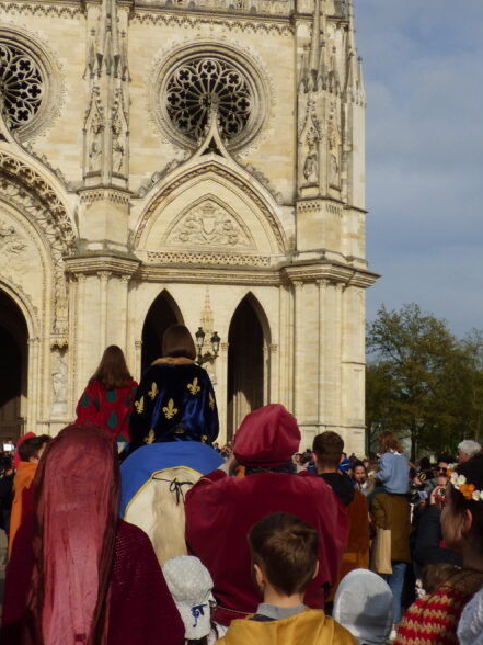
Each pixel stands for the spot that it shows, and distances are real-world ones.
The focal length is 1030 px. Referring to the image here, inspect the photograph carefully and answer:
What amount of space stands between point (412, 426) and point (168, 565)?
136ft

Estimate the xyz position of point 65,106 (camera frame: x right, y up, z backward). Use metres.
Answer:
(-5.27, 6.43, -30.98)

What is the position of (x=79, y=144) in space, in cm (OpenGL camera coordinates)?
(-483, 530, -3087)

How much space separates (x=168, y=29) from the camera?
31.8 m

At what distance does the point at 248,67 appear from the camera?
32107 millimetres

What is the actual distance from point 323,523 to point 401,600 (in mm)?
6563

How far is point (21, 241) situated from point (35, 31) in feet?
20.7

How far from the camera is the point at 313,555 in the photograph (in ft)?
11.1

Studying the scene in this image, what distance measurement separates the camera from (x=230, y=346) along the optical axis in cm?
3447

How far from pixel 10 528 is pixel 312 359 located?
66.7 ft

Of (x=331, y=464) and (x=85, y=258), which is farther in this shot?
(x=85, y=258)

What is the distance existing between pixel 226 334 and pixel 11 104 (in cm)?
943

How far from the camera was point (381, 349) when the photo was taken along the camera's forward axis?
1864 inches

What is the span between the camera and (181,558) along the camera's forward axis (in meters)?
4.35

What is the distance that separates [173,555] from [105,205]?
24311 mm

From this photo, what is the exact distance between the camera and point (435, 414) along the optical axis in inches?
1736

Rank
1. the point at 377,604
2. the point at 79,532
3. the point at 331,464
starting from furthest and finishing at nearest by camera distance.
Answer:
the point at 331,464 > the point at 377,604 > the point at 79,532

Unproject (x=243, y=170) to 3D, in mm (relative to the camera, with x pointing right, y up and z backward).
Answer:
(68, 4607, -31394)

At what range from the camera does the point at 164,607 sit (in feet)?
11.5

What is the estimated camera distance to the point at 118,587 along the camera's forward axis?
3381 millimetres

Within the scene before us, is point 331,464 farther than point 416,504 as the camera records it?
No

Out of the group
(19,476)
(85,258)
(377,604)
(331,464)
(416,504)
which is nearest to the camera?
(377,604)

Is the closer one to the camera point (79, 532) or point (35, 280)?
point (79, 532)
